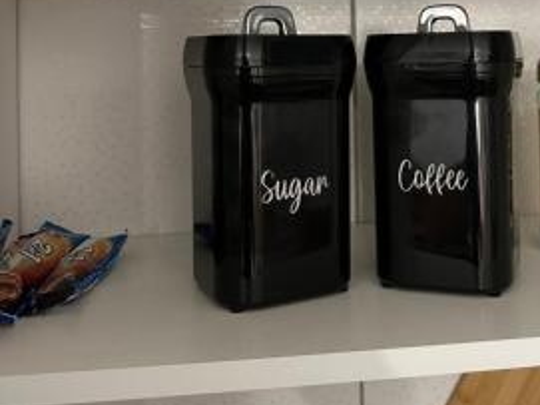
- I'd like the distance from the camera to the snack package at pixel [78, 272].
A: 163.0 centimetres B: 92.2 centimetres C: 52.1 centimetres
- B
